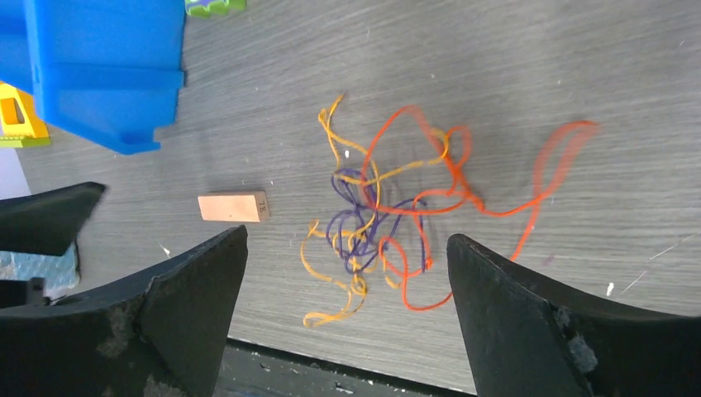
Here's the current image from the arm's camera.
If I slice the image with a vertical cut through the gripper, which piece, right or left, would contain the block at <227, 207>? left
In the camera image, with column numbers increasing leftward, does the block at <227, 207> have a larger or smaller column number than the gripper? larger
